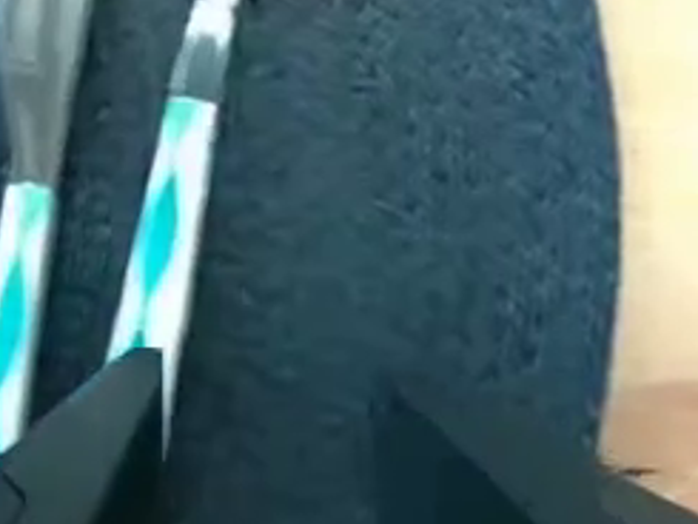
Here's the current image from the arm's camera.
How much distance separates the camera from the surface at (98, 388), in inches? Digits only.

3.6

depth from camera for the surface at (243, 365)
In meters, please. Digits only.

0.150

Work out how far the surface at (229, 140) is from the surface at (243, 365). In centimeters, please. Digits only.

3.7

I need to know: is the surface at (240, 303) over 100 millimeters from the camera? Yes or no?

Yes.

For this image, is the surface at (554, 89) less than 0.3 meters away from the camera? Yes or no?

Yes.

